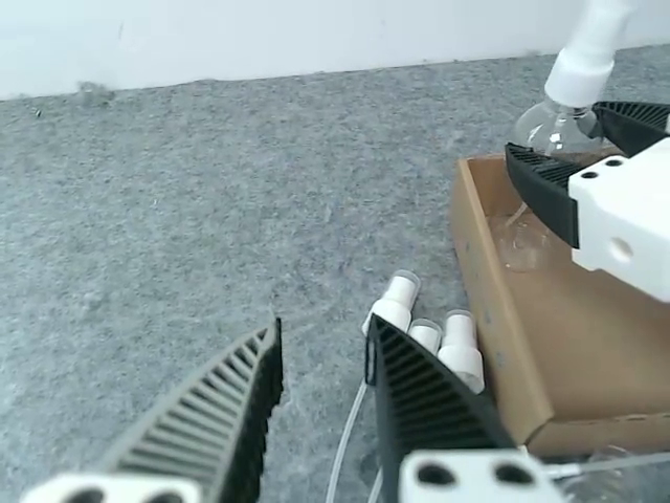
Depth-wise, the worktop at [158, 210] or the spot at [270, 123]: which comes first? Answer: the worktop at [158, 210]
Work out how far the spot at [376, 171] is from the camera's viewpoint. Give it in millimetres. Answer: around 394 mm
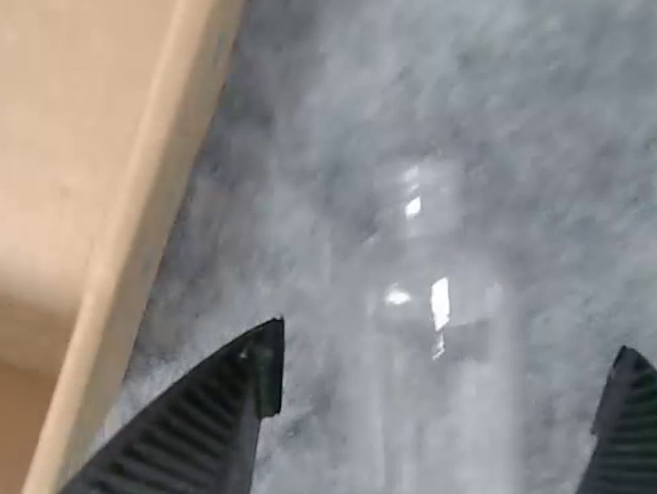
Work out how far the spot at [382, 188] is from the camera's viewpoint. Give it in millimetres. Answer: around 159 mm
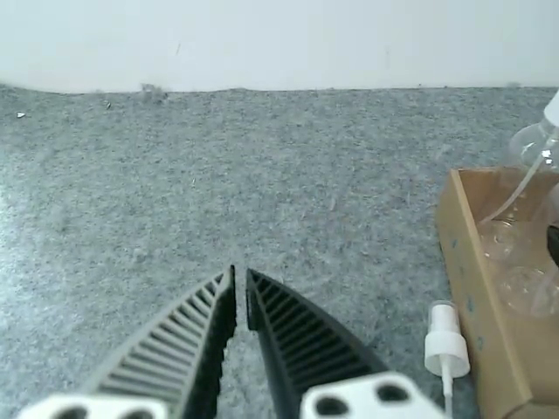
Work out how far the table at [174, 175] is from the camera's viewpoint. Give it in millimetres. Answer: around 393 mm
